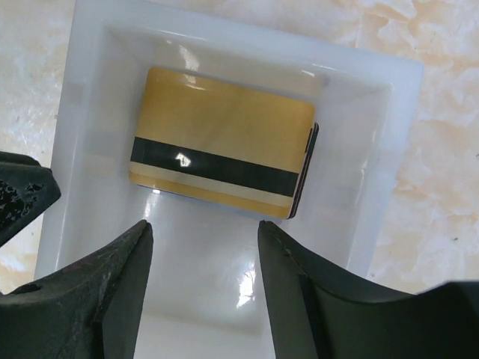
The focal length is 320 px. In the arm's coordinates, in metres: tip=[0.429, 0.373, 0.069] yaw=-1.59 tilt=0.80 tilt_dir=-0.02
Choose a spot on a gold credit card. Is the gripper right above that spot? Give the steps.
Gold credit card: pixel (222, 151)
Where the gripper would land: (206, 210)
Error right in the picture ≈ 0.007 m
Error up in the picture ≈ 0.034 m
Picture right, in the arm's axes = (cos(yaw), sin(yaw)) = (cos(-1.59), sin(-1.59)) = (-0.019, -1.000)
Picture up, in the arm's axes = (-sin(yaw), cos(yaw)) = (1.000, -0.019)
Move = error right × picture right + error up × picture up = 0.007 × (-0.019, -1.000) + 0.034 × (1.000, -0.019) = (0.034, -0.008) m
Target = tip + move = (0.429, 0.373) + (0.034, -0.008) = (0.463, 0.365) m
Length of the move = √(0.034² + (-0.008)²) = 0.035 m
Lined up (within 0.02 m)? 0.035 ≥ 0.02, so no
